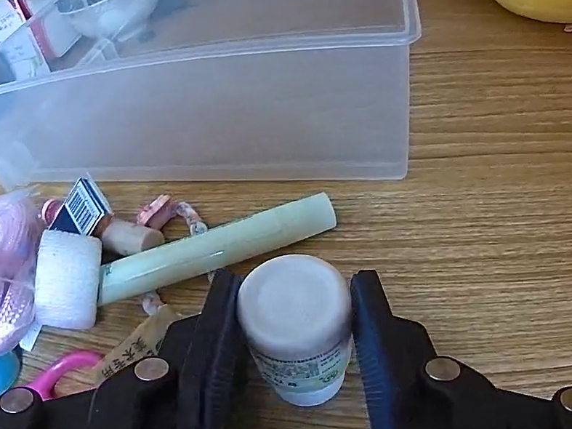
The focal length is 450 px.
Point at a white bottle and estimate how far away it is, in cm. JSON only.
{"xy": [293, 310], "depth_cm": 10.3}
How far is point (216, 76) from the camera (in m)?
0.171
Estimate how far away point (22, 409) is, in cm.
6.1
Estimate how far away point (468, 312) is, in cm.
14.5
